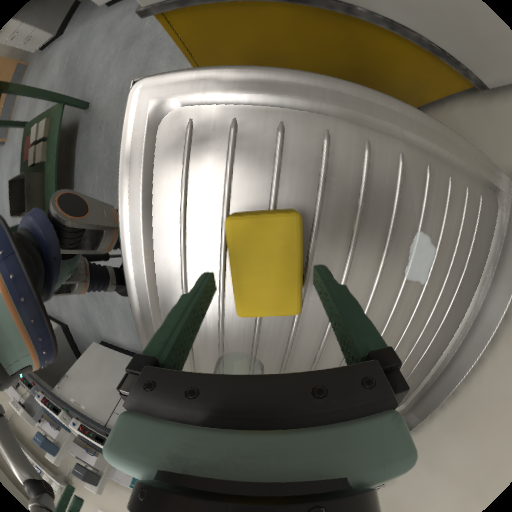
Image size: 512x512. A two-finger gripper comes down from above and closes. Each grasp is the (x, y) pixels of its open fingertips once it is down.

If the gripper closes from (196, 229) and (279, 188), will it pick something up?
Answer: No

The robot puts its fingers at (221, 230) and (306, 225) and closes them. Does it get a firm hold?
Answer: Yes

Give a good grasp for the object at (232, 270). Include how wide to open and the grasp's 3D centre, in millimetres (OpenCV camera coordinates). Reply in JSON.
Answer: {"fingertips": [[223, 262], [309, 257]], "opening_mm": 86, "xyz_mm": [10, 4, 203]}

